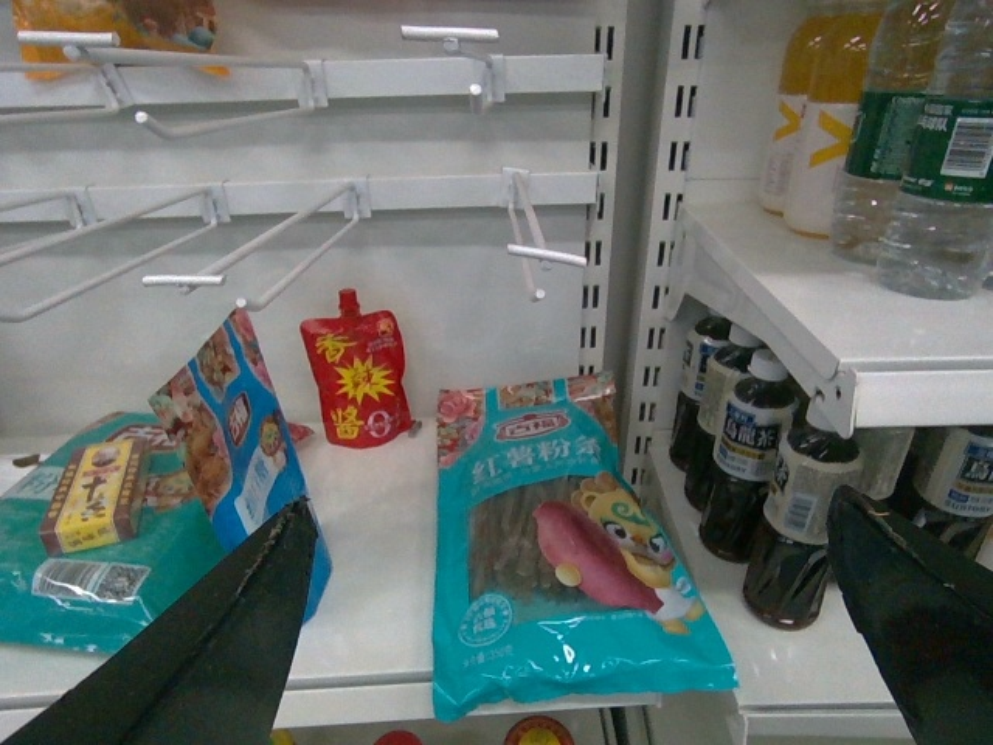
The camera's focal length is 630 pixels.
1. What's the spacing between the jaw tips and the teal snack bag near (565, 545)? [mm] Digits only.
392
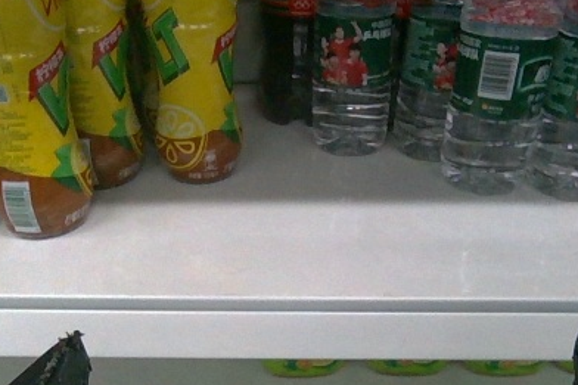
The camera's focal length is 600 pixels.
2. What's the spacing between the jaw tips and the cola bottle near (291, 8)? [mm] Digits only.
442
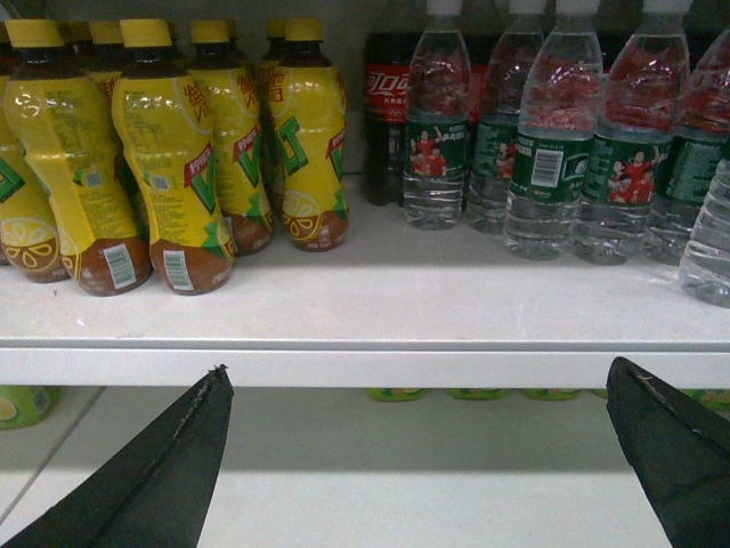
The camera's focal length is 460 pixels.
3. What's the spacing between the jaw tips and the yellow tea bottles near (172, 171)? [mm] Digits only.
292
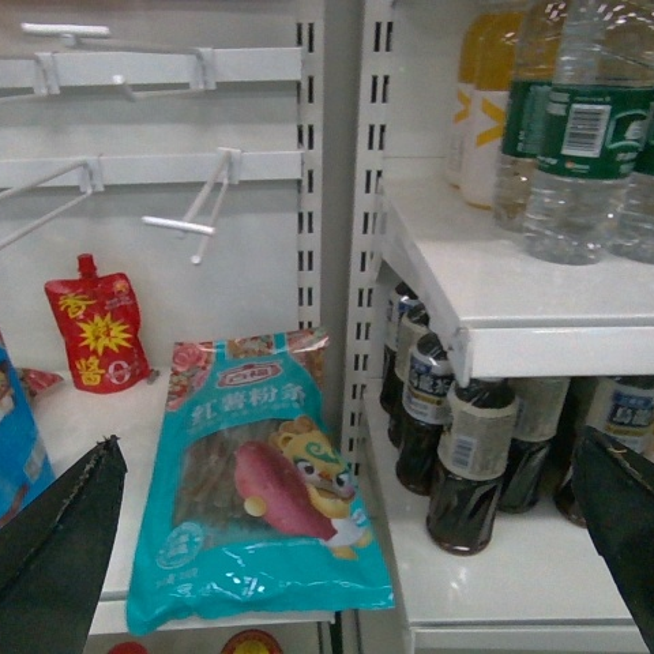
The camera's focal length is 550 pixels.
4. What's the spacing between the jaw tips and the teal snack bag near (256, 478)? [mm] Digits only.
394
